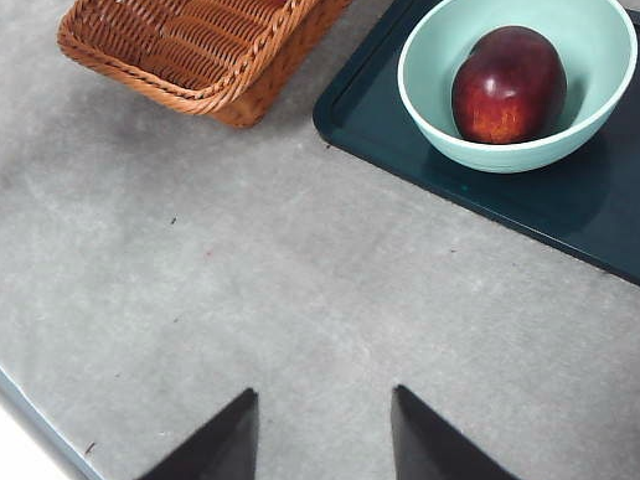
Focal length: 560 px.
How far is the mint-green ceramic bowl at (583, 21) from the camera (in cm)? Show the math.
Real size ≈ 11.8 cm
Opposite edges: (423, 132), (618, 2)
Apparent size = √((618 - 423)² + (132 - 2)²) = 234 px
Depth = focal length · real size / apparent size = 560 · 11.8 / 234 = 28.2 cm
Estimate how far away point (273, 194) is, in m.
0.382
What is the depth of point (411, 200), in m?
0.349
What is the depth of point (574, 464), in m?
0.265
